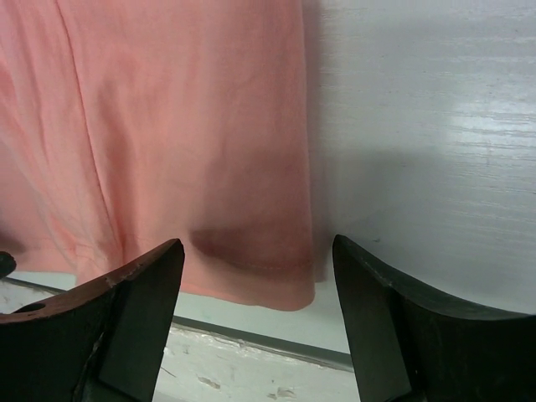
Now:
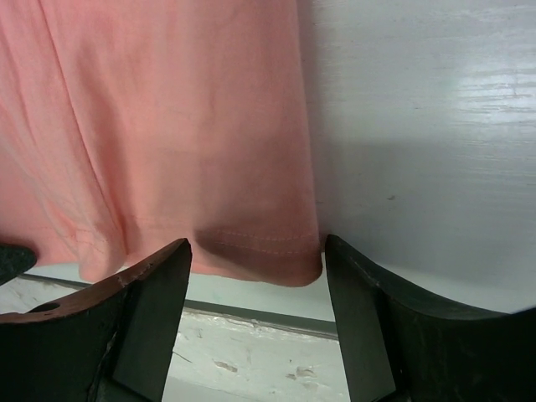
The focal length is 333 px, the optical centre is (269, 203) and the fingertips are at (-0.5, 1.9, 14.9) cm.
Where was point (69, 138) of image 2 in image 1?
[83, 162]
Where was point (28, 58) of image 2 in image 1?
[51, 87]
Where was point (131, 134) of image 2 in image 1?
[140, 162]
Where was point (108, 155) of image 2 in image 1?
[117, 180]
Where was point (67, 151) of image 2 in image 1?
[79, 173]
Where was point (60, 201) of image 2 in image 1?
[66, 217]
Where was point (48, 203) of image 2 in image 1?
[52, 218]
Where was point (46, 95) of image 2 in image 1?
[65, 122]
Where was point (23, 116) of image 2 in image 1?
[40, 139]
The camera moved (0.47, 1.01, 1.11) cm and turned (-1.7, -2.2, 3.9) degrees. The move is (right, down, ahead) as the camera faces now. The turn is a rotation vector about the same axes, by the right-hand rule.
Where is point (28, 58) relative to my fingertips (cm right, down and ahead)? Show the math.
Match in image 1: (51, 87)
Lens distortion: small
With the camera's turn undone = (51, 87) rotated by (1.7, 2.2, -3.9) degrees = (59, 93)
Shift in y = 93 - 58 = 35 px
Pixels from centre = 93 - 203 = -110 px
Depth = (focal length * move down - pixels from centre * move ahead) / shift = (333 * 1.01 - (-110) * 1.11) / 35 = (336.33 - (-122.1)) / 35 = 458.43 / 35 = 13.1 cm
Right of the camera ≈ -9.7 cm
Down from the camera ≈ -5.8 cm
Offset = (right, down, depth) - fingertips = (-9.7, -5.8, 13.1) - (-0.5, 1.9, 14.9) = (-9.2, -7.7, -1.8) cm
Between the fingers? no
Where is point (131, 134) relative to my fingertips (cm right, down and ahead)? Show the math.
Match in image 1: (140, 162)
Lens distortion: small
With the camera's turn undone = (140, 162) rotated by (1.7, 2.2, -3.9) degrees = (151, 161)
Shift in y = 161 - 134 = 27 px
Pixels from centre = 161 - 203 = -42 px
Depth = (focal length * move down - pixels from centre * move ahead) / shift = (333 * 1.01 - (-42) * 1.11) / 27 = (336.33 - (-46.62)) / 27 = 382.95 / 27 = 14.2 cm
Right of the camera = (x - centre x) * depth / focal length = (131 - 269) * 14.2 / 333 = -5.9 cm
Down from the camera = (y - centre y) * depth / focal length = (134 - 203) * 14.2 / 333 = -2.9 cm
Offset = (right, down, depth) - fingertips = (-5.9, -2.9, 14.2) - (-0.5, 1.9, 14.9) = (-5.4, -4.8, -0.7) cm
Between the fingers? no
